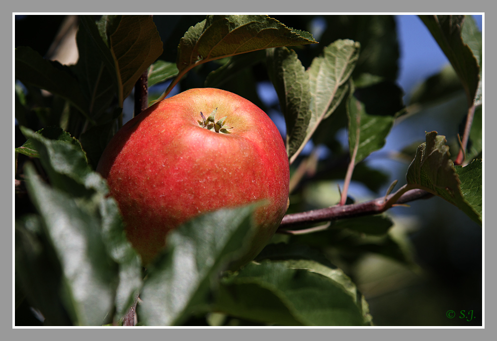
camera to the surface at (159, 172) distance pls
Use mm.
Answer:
187
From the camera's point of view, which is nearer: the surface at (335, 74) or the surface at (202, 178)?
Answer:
surface at (202, 178)
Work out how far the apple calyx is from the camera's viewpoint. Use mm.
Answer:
210
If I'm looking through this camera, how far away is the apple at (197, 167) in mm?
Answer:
187
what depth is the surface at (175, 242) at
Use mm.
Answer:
151
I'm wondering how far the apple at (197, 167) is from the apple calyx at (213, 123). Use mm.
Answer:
30
